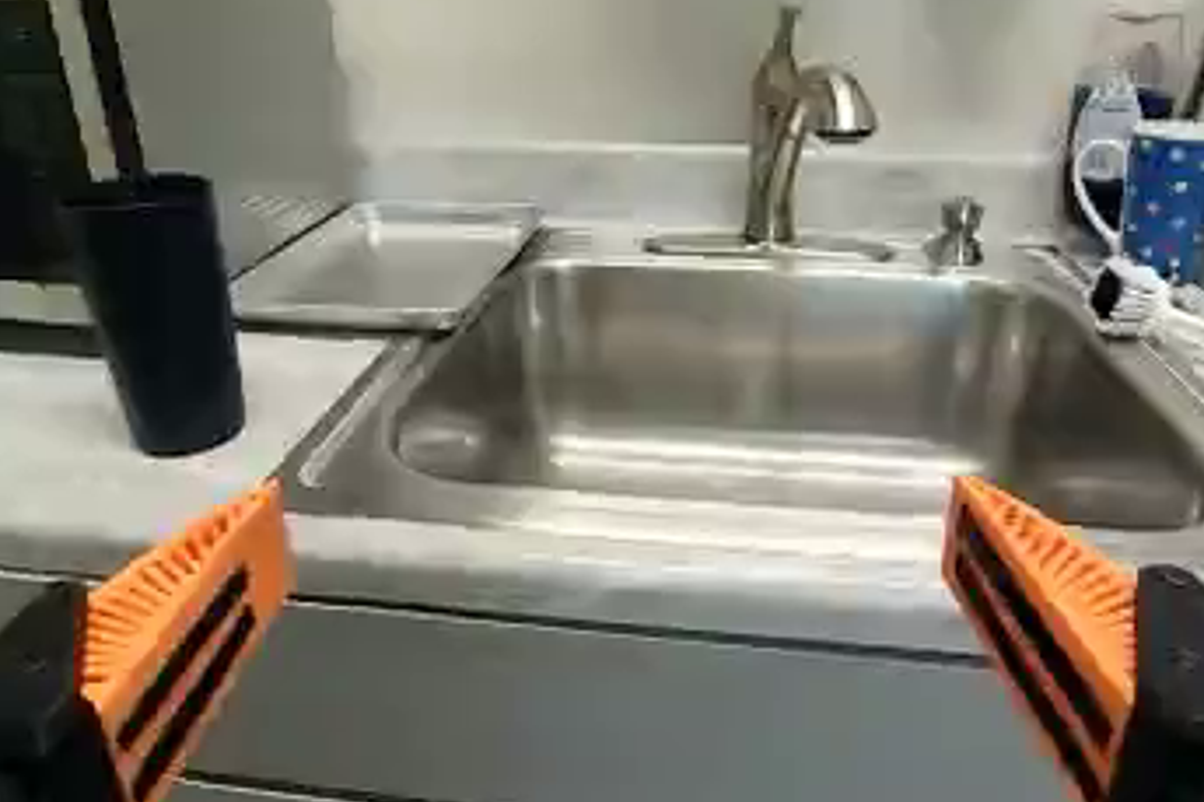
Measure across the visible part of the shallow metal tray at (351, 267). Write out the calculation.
Physical size ≈ 21.7 cm
Edges: (257, 267), (505, 267)
Size in the image = 505 - 257 = 248 px
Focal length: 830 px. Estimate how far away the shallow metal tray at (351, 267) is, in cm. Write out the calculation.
Distance from the camera = focal length · physical size / size in the image = 830 · 21.7 / 248 = 72.6 cm
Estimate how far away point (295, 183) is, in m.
0.77
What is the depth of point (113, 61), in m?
0.54
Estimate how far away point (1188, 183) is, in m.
0.68
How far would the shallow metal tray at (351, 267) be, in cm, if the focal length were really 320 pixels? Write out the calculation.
Distance from the camera = focal length · physical size / size in the image = 320 · 21.7 / 248 = 28.0 cm
